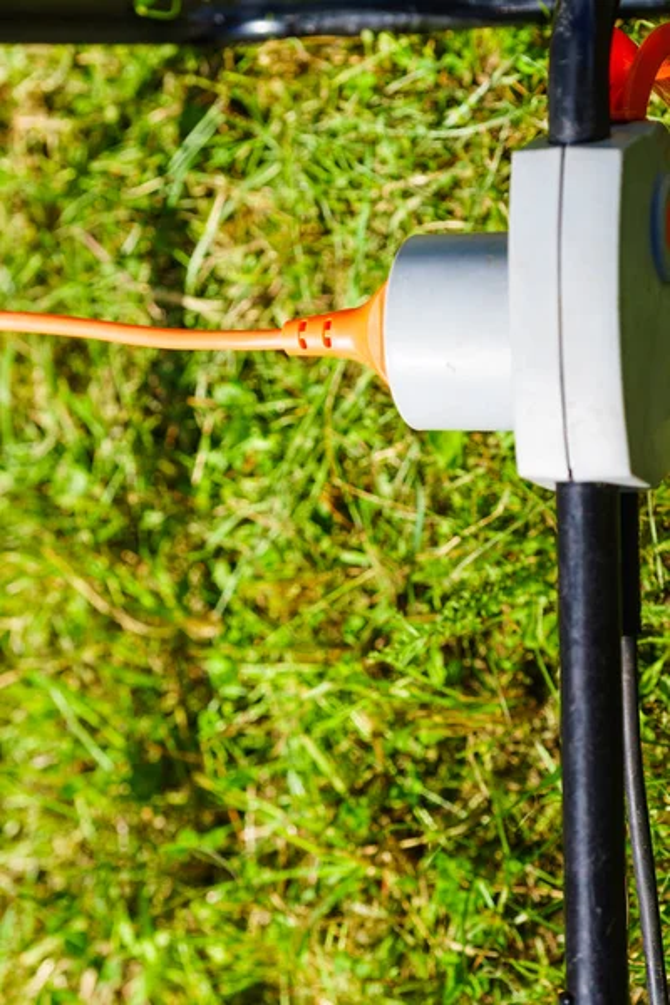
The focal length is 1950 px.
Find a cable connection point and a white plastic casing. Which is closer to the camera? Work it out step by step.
Cable connection point: pixel (342, 334), depth ~ 68.6 cm
White plastic casing: pixel (449, 332), depth ~ 61.1 cm
Depths: 61.1 < 68.6
Answer: white plastic casing
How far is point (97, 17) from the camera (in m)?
0.849
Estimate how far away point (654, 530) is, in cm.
83.5
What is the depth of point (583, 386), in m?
0.576
